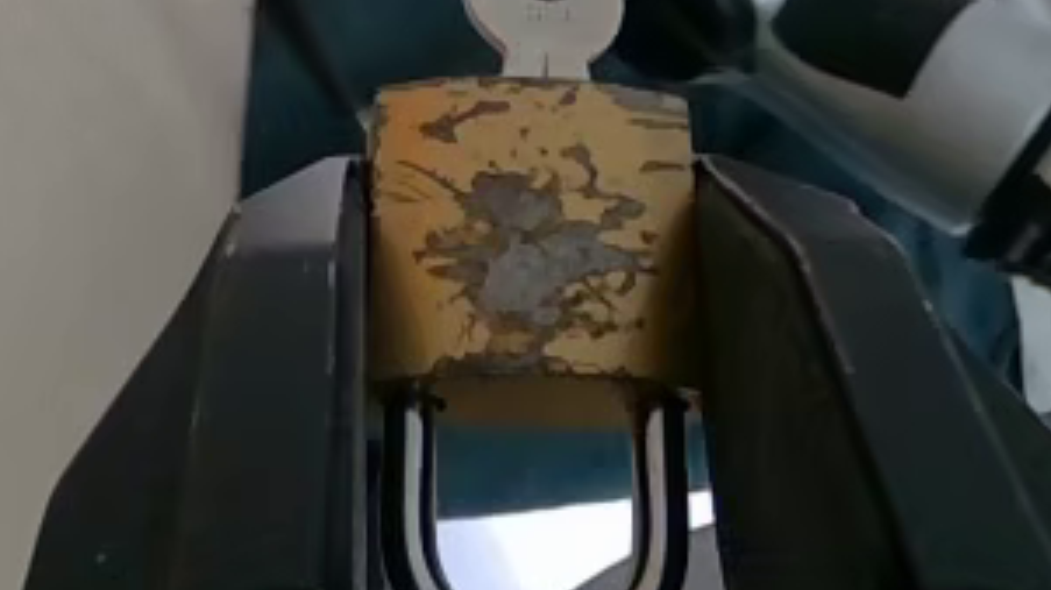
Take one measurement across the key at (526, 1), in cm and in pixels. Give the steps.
True size ≈ 1.3 cm
Opposite edges: (462, 1), (623, 1)
Size in the image = 623 − 462 = 161 px
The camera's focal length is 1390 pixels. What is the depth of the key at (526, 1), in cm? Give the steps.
Distance = focal length × true size / size in the image = 1390 × 1.3 / 161 = 11.2 cm
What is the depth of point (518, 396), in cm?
9.2
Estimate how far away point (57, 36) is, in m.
0.258
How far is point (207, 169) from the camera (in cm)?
32.8
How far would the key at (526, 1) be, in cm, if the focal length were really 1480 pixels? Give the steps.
Distance = focal length × true size / size in the image = 1480 × 1.3 / 161 = 12.0 cm
